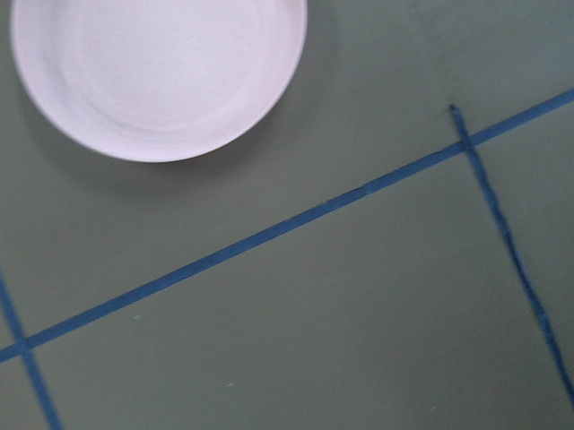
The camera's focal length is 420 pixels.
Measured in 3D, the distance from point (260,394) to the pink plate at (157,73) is 290 mm.
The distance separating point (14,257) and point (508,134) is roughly 446 mm.
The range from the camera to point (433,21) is 375 mm.
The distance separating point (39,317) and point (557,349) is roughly 452 mm.
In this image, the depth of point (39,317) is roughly 357 mm.
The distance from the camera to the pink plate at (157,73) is 357 mm.
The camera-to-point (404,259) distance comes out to 367 mm.
